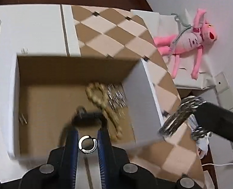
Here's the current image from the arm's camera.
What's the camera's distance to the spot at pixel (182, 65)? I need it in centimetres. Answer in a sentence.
Along the camera's viewing axis, the spot at pixel (182, 65) is 84.0 centimetres out.
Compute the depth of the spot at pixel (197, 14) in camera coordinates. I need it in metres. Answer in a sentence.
Relative to the camera, the spot at pixel (197, 14) sits at a depth of 0.781 metres.
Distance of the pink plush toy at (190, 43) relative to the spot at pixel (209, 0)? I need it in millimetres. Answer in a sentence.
The distance of the spot at pixel (209, 0) from the pink plush toy at (190, 43) is about 258 millimetres.
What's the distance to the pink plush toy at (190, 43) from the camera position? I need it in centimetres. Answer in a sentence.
In this image, the depth of the pink plush toy at (190, 43) is roughly 79.4 centimetres.
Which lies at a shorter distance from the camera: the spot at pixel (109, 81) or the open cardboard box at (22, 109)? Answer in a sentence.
Of the two, the spot at pixel (109, 81) and the open cardboard box at (22, 109), the one nearest the camera is the open cardboard box at (22, 109).
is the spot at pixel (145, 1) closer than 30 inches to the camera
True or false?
false
